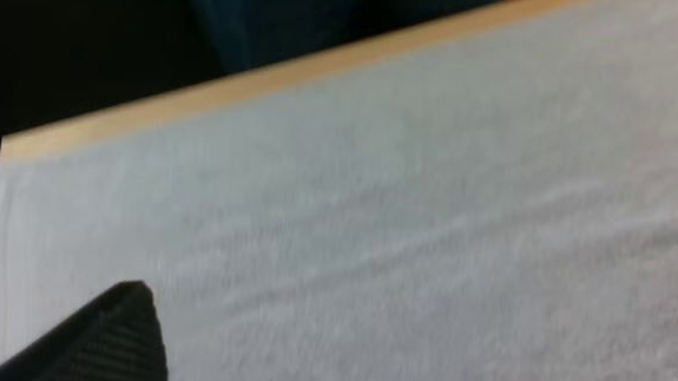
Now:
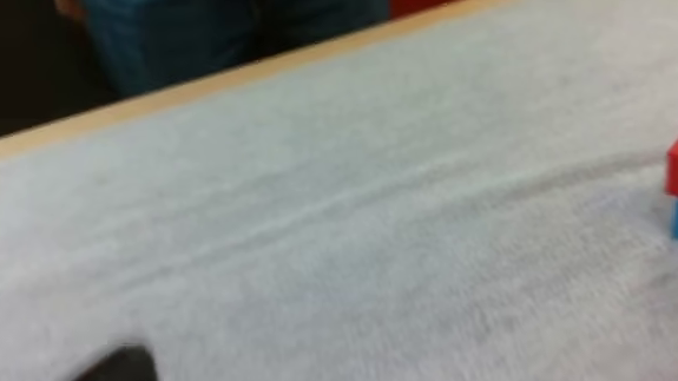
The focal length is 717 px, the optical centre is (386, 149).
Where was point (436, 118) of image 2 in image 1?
[563, 130]
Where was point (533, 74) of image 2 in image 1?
[676, 84]
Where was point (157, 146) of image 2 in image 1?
[260, 138]
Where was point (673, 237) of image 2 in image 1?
out of view
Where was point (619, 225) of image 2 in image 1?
out of view
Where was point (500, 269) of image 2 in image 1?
[642, 336]
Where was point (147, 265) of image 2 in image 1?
[253, 284]
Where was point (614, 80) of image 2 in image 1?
out of view
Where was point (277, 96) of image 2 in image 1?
[388, 90]
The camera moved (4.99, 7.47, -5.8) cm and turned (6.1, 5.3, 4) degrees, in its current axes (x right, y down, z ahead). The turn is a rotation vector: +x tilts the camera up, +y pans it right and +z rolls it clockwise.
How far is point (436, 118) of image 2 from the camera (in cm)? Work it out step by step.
Same point in image 1: (563, 130)
Lens distortion: small
Corrected for the turn = (563, 130) rotated by (-6.1, -5.3, -4) degrees = (495, 196)
Shift in y = 196 − 118 = 78 px
Pixels from centre = 196 − 149 = 47 px
Depth = (focal length × move down − pixels from centre × move ahead) ÷ shift = (717 × 7.47 − 47 × (-5.8)) ÷ 78 = (5355.99 − (-272.6)) ÷ 78 = 5628.59 ÷ 78 = 72.2 cm
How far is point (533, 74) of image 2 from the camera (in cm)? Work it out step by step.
Same point in image 1: (676, 84)
Lens distortion: small
Corrected for the turn = (676, 84) rotated by (-6.1, -5.3, -4) degrees = (598, 144)
Shift in y = 144 − 74 = 70 px
Pixels from centre = 144 − 149 = -5 px
Depth = (focal length × move down − pixels from centre × move ahead) ÷ shift = (717 × 7.47 − (-5) × (-5.8)) ÷ 70 = (5355.99 − 29) ÷ 70 = 5326.99 ÷ 70 = 76.1 cm
